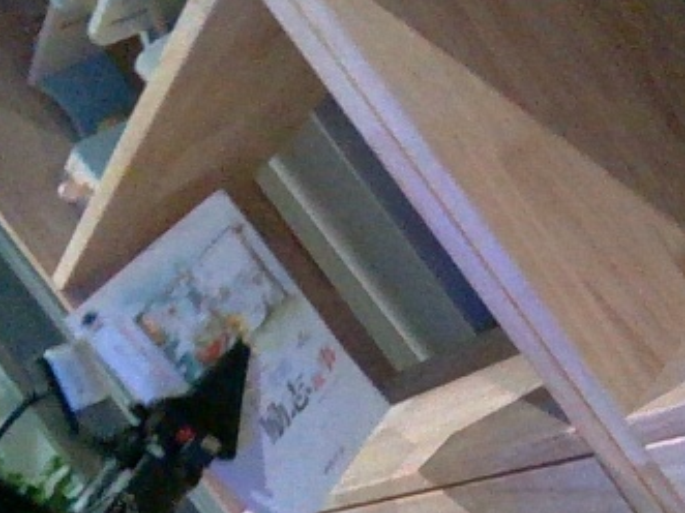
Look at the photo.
What's the distance from my viewpoint to the point at (x=315, y=327) (centimetres)? Digits only.
Answer: 67.2
In this picture, how far from the camera is the point at (x=626, y=48) (centimetres)? Digits only.
Answer: 53.5
In this photo, does the point at (x=183, y=94) lie less than 40 cm from the point the shot was taken from?
Answer: No.
Depth to the point at (x=586, y=476), please. Use centimetres. Digits only.
Answer: 45.9
Need the farther of the point at (x=505, y=191) and the point at (x=150, y=511) from the camera.
Answer: point at (x=150, y=511)
